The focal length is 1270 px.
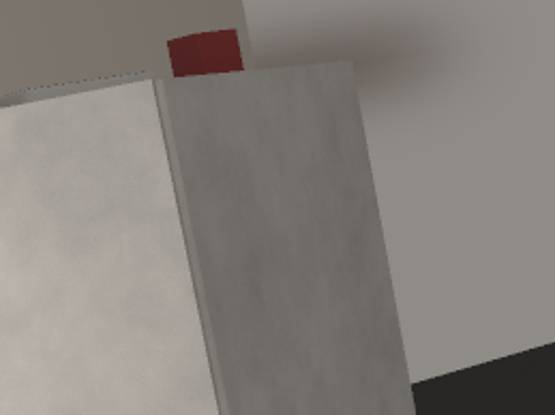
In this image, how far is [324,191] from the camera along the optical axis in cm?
71.1

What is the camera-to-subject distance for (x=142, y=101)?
1.819 feet

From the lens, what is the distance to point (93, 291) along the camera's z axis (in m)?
0.58

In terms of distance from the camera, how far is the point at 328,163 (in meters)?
0.72

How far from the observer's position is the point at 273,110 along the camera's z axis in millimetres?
660

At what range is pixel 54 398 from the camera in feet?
1.95

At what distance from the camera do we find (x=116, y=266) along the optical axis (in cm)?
57.1

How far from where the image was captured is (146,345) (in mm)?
571

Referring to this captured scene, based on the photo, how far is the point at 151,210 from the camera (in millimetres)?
561
